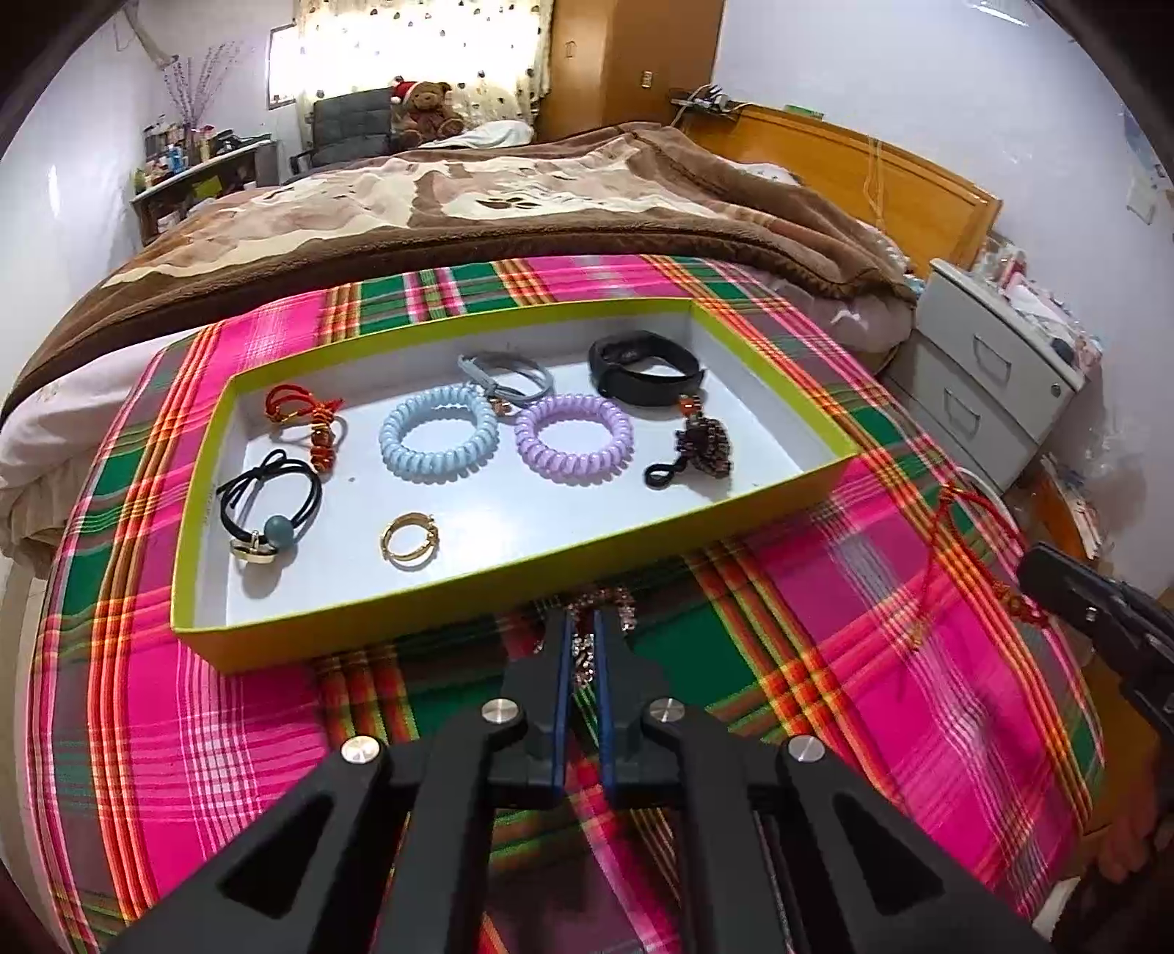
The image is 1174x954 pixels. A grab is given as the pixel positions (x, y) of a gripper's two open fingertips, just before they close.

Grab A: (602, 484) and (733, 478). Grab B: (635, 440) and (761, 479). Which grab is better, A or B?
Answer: B

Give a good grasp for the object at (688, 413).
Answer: [[605, 462], [762, 456]]

